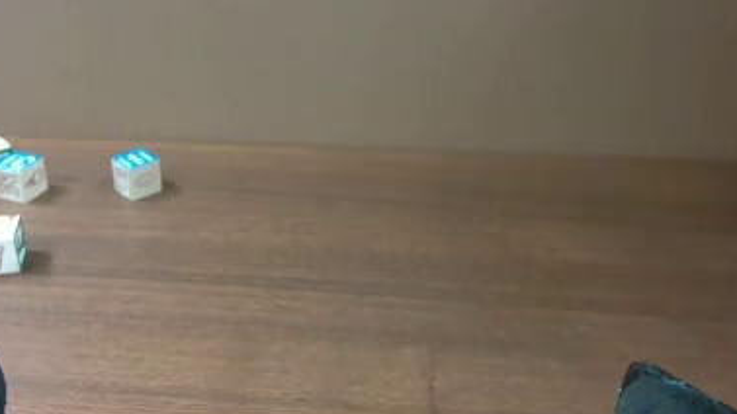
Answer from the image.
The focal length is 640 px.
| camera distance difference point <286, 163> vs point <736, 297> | 13.5 centimeters |
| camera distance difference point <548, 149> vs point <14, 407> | 33.5 centimeters |
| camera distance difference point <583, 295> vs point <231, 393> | 10.1 centimeters |
